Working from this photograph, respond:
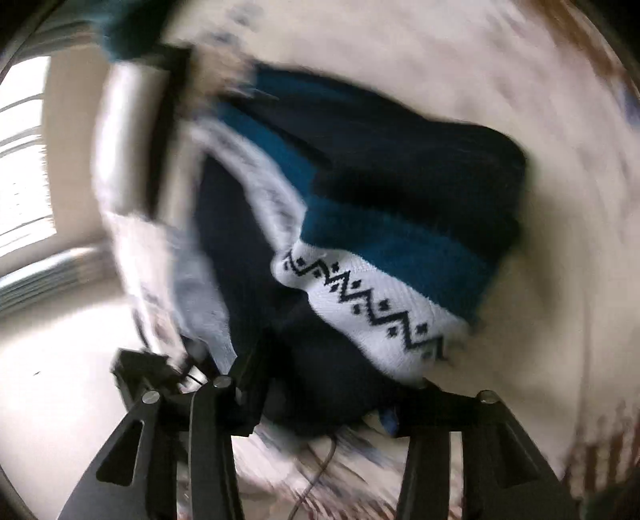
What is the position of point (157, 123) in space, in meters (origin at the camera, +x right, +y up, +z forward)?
(-0.262, 0.246, 0.281)

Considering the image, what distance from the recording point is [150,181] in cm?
34.4

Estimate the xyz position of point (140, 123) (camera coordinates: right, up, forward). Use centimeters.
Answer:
(-28.5, 24.1, 26.0)

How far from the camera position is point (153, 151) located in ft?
1.019

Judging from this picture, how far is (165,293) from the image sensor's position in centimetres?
47.6

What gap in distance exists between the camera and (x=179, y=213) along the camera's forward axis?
0.339 metres

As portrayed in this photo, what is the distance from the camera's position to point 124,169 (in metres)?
0.300

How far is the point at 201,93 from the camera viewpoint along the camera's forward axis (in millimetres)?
234

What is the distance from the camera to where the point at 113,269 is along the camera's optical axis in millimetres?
1486

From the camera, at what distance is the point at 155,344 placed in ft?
2.396

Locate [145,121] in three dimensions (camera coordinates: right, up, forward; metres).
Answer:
(-0.278, 0.244, 0.264)

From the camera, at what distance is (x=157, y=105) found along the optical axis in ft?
0.852
